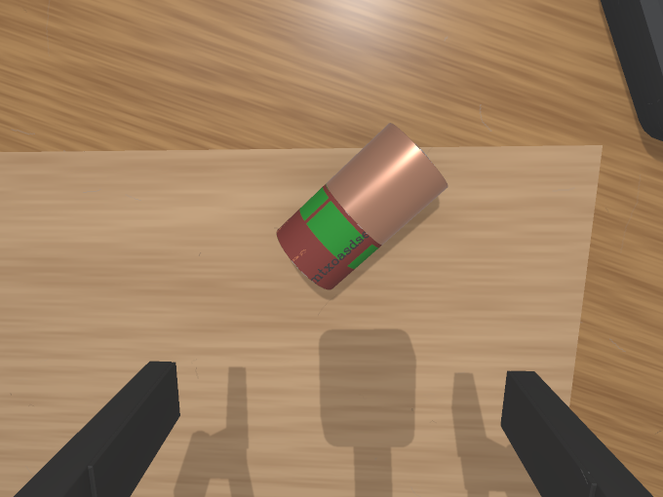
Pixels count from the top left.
Question: Please give distance of pixel 334,407 from the battery at 361,208.
[A] 92.9 cm [B] 45.3 cm [C] 22.1 cm [D] 10.8 cm
Answer: [D]

Question: What's farther from the viewpoint: the battery at 361,208 or pixel 190,147?
[A] pixel 190,147 [B] the battery at 361,208
Answer: [A]

Question: Depth reading at pixel 263,374?
[A] 39.4 cm [B] 19.6 cm [C] 9.8 cm [D] 79.1 cm
Answer: [B]

